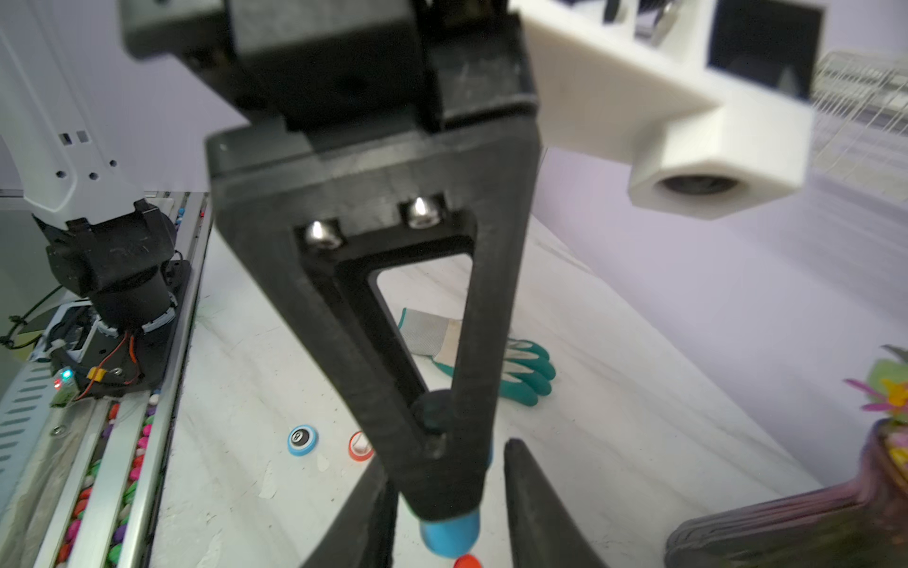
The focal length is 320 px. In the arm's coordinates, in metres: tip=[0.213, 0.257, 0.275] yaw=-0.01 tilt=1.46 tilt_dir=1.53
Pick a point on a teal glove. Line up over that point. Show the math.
Teal glove: at (525, 369)
Where the gripper would land: (450, 458)
Gap right in the picture ≈ 0.149 m
Gap up in the picture ≈ 0.238 m
Picture right, in the arm's axes = (cos(yaw), sin(yaw)) = (cos(-0.01), sin(-0.01)) = (1.000, -0.010)
Picture up, in the arm's axes = (-sin(yaw), cos(yaw)) = (0.010, 1.000)
Move = gap right × picture right + gap up × picture up = 0.149 × (1.000, -0.010) + 0.238 × (0.010, 1.000) = (0.151, 0.237) m
Goal = tip + move = (0.213, 0.257) + (0.151, 0.237) = (0.364, 0.494) m
Length of the move = √(0.151² + 0.237²) = 0.281 m
Already lined up (within 0.02 m)? 0.281 ≥ 0.02, so no
